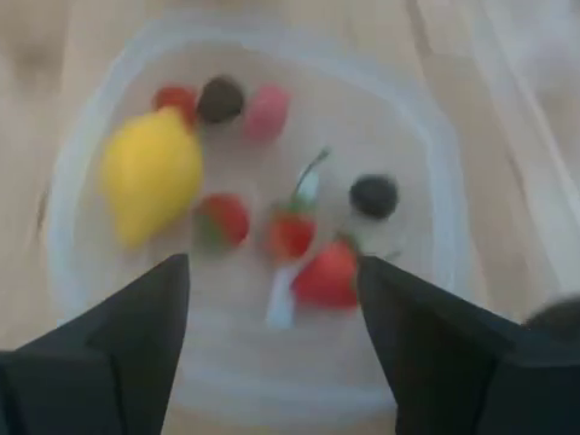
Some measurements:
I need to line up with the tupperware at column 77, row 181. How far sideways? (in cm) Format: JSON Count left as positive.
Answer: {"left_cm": 9.4}
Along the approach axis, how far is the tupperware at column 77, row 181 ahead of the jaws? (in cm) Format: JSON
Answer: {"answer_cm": 9.7}
